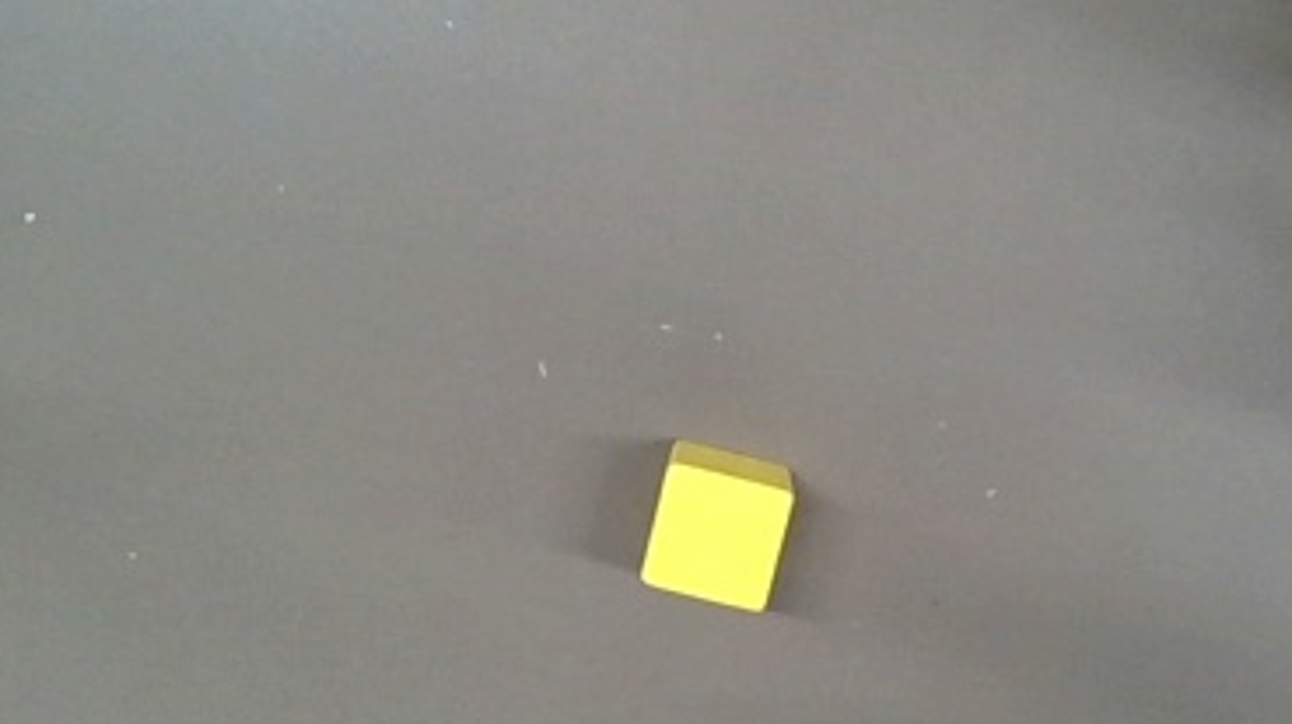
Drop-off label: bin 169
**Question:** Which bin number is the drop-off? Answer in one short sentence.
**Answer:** The drop-off is bin 169.

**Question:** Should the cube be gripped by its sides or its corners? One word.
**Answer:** Sides

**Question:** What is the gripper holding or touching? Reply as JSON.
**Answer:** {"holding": null, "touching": null}

**Question:** For my lab report, what is the width of the yellow block near (723,529)?
**Answer:** That'd be about 53 mm.

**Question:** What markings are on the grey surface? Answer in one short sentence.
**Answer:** The grey surface has a few small, scattered whitish specks.

**Question:** Work out how far the yellow block near (723,529) is from the camera's viewpoint.
**Answer:** Roughly 527 mm from the viewpoint.

